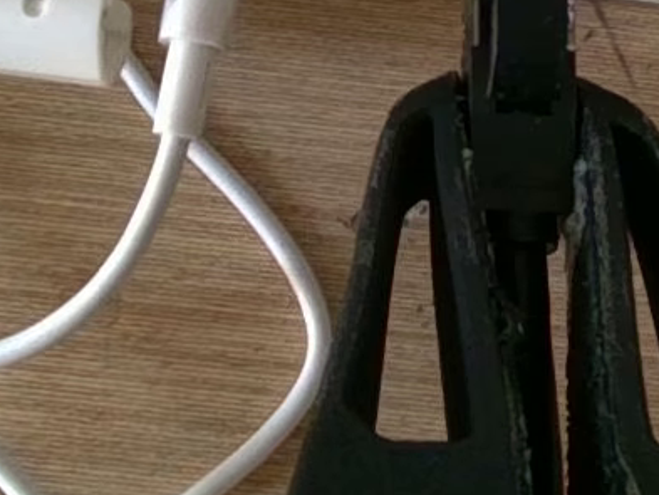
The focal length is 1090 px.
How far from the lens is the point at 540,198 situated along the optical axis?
0.112m

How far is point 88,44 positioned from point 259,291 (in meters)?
0.047

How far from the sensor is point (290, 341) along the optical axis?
168 millimetres

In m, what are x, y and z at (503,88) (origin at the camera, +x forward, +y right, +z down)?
(0.115, 0.019, -0.017)

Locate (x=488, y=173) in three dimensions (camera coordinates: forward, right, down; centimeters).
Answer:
(11.3, 1.7, -0.8)

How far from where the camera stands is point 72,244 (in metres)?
0.171

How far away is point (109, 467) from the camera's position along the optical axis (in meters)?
0.169

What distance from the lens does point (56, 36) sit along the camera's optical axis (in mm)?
141

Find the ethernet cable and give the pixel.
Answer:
(525, 46)

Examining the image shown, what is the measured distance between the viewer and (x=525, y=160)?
113mm

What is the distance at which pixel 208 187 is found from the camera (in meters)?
0.170

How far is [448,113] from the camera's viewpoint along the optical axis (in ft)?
0.383

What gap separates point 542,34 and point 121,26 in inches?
2.54
